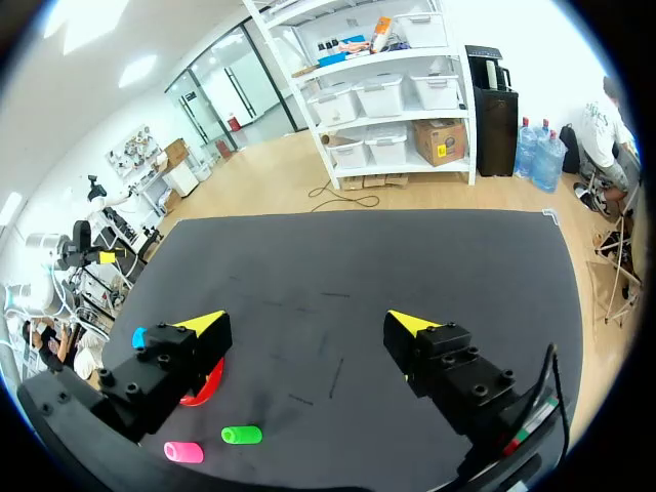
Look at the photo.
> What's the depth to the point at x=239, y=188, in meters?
Around 2.74 m.
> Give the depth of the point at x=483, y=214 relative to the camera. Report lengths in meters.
Around 0.30 m.
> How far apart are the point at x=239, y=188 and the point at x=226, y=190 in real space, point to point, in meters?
Around 0.35 m.
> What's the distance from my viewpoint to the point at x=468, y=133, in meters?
Around 1.03 m.
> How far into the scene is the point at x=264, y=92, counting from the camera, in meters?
Around 3.44 m.
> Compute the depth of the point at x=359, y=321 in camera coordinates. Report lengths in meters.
Around 0.28 m.
